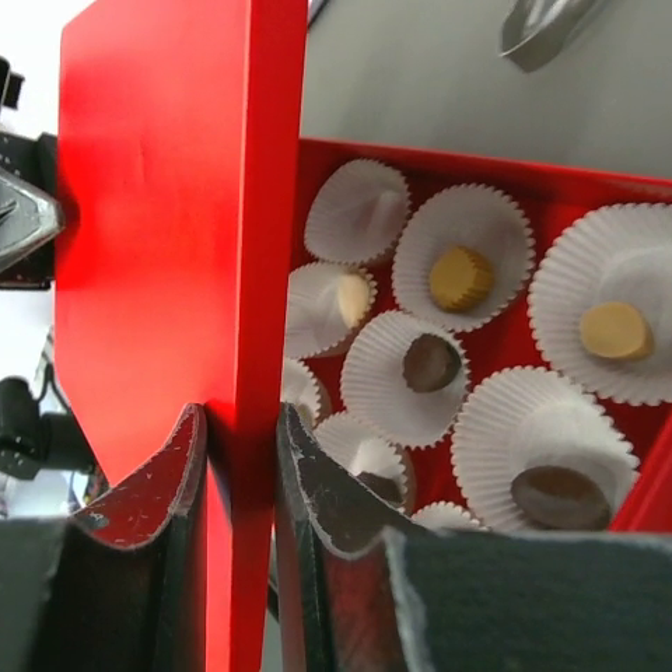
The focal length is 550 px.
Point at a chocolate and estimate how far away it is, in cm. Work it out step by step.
Location: (559, 497)
Opposite edges: (513, 498), (605, 498)
Span in the image = 605 - 513 = 92 px
Physical span ≈ 3.5 cm
Distance = focal length × physical span / span in the image = 550 × 3.5 / 92 = 20.9 cm
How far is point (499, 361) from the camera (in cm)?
25.6
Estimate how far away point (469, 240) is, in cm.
27.1
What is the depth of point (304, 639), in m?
0.062
